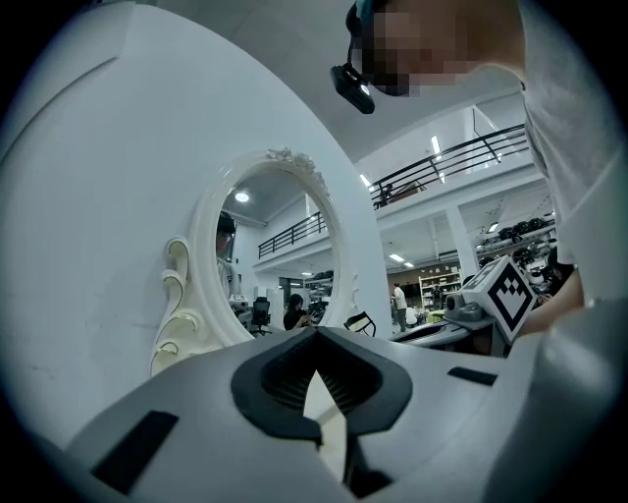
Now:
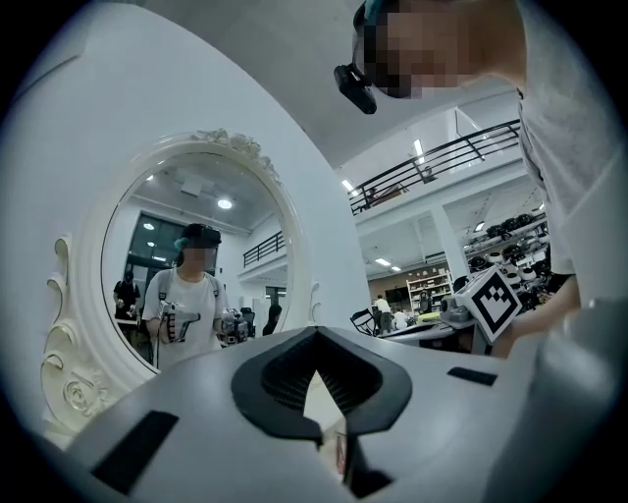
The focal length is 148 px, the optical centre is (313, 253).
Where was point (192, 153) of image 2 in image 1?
[267, 170]
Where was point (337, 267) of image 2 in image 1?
[367, 262]
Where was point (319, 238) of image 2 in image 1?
[356, 238]
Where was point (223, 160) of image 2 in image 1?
[287, 175]
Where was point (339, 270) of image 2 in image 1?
[368, 264]
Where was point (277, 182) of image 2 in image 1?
[327, 194]
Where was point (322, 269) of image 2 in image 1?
[358, 263]
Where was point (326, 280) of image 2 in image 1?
[361, 272]
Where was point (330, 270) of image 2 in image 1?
[363, 264]
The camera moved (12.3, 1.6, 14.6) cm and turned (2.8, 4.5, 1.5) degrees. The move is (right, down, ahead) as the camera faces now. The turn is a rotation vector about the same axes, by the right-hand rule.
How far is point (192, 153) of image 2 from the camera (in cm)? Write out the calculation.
In image 1: (267, 170)
Lens distortion: too large to triangulate
Estimated depth ≈ 27.1 cm
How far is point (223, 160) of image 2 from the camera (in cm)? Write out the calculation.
In image 1: (287, 175)
Lens distortion: too large to triangulate
Estimated depth ≈ 34.8 cm
